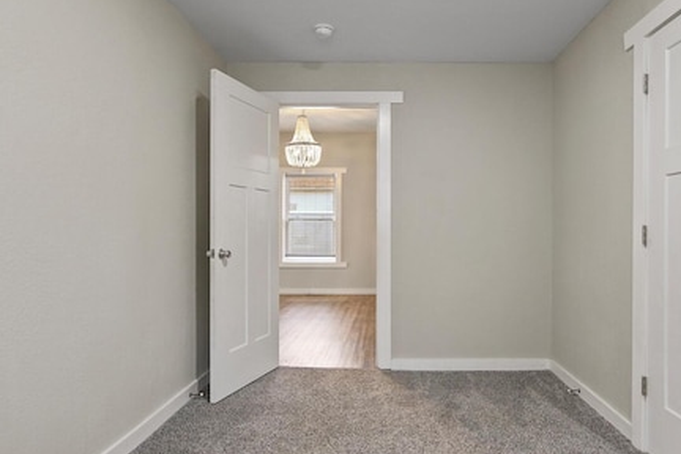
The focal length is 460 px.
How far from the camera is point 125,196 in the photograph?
2231mm

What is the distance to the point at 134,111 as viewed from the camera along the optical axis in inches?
91.5

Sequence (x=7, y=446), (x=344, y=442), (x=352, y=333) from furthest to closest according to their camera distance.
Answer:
(x=352, y=333)
(x=344, y=442)
(x=7, y=446)

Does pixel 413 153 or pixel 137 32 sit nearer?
pixel 137 32

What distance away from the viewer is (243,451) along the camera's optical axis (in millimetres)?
2192

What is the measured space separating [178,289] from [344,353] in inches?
62.5

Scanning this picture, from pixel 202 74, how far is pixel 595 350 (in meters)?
2.94

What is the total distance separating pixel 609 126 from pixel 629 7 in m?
0.59

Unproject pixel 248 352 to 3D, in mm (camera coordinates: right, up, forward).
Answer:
(-587, -820, 3106)

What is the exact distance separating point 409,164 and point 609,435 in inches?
82.8

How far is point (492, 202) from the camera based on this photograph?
332 cm

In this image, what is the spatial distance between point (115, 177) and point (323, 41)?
1.58 m

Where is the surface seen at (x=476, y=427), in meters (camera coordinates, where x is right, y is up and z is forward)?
(0.71, -1.04, 2.33)

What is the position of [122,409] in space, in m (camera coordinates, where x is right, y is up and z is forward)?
(-0.97, -0.82, 2.21)

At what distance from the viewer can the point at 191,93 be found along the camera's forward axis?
9.62ft

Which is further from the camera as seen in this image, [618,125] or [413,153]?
[413,153]

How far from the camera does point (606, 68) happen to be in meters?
2.39

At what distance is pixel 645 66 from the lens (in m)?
1.98

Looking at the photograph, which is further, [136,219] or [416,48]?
[416,48]

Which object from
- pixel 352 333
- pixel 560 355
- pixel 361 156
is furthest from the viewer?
pixel 361 156

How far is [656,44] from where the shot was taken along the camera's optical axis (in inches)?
75.3

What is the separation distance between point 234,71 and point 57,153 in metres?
1.95

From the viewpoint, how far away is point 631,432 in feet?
6.86
